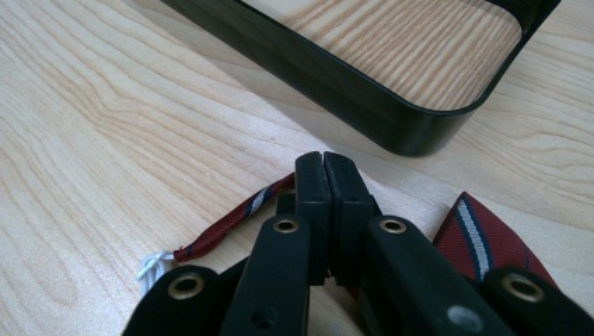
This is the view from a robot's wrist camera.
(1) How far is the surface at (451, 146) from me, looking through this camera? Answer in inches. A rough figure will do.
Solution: The depth is 5 in.
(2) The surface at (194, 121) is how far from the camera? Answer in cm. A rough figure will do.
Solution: 13 cm, roughly.
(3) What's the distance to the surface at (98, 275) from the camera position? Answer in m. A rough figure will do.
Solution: The surface at (98, 275) sits about 0.11 m away.
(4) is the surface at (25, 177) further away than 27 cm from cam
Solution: No
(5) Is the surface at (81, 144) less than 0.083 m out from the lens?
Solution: No
